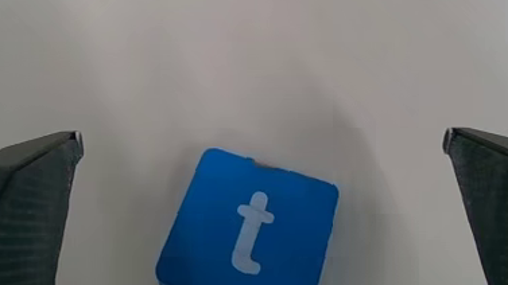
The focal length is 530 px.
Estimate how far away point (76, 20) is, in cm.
14.9
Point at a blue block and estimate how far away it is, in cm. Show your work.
Pixel: (244, 250)
Endpoints: (177, 215), (322, 263)
Size in pixels = sqrt((322 - 177)**2 + (263 - 215)**2) = 153 px
Real size ~ 3.0 cm
Depth = focal length * real size / size in pixels = 530 * 3.0 / 153 = 10.4 cm
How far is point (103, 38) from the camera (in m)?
0.15
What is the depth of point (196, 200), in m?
0.11
